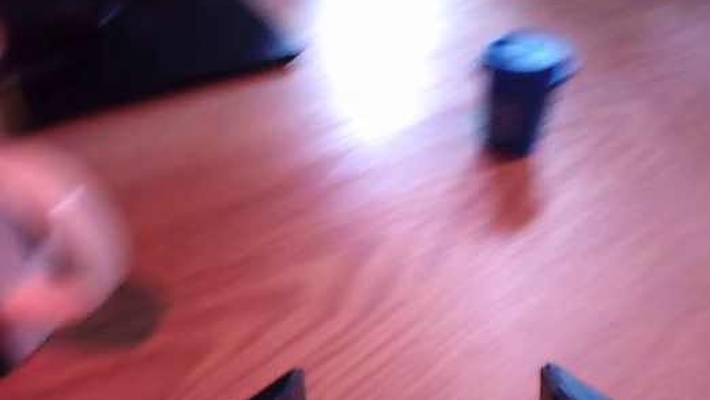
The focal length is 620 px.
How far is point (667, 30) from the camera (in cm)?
35.1
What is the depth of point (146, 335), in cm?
18.7
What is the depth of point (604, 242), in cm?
22.2
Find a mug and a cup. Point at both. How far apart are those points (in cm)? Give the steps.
Mug: pixel (15, 244), depth ≈ 15.9 cm
Cup: pixel (529, 64), depth ≈ 22.9 cm
Offset in the image plane ≈ 16.1 cm
Depth offset = 22.9 - 15.9 = 7.0 cm
Straight-line distance = √(offset in the image plane² + depth offset²) = √(16.1² + 7.0²) = 17.6 cm
